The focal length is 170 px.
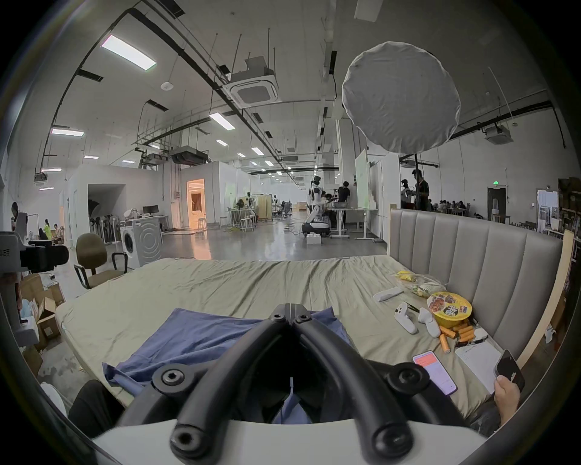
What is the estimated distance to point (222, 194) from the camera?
698.3 centimetres

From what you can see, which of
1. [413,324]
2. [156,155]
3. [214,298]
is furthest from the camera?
[156,155]

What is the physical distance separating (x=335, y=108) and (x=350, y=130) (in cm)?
190.8

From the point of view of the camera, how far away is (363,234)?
161.00 inches

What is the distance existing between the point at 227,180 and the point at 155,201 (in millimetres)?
3573

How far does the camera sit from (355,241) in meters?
3.632

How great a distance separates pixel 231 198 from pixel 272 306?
25.169ft

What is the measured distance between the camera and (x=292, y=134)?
761.4 centimetres

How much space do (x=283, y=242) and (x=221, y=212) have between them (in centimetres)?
418.5

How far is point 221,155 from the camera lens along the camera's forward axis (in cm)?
737.5

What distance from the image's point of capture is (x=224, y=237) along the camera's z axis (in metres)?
5.017

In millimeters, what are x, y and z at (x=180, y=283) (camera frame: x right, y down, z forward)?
(-626, 286, 818)

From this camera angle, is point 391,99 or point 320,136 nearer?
point 391,99

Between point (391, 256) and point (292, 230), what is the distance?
4437 millimetres

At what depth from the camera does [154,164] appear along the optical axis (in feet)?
18.953

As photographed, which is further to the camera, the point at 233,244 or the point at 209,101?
the point at 209,101

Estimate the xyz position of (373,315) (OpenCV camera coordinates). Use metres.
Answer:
(0.299, 0.301, 0.531)

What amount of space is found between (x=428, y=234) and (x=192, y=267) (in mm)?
1443

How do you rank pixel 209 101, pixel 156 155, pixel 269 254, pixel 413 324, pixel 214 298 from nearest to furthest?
pixel 413 324, pixel 214 298, pixel 269 254, pixel 209 101, pixel 156 155

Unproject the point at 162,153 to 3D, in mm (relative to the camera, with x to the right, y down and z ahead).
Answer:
(-5739, -3550, 5788)

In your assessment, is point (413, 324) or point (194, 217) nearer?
point (413, 324)

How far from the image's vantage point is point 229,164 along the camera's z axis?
7.441 m

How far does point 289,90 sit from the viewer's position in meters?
4.770
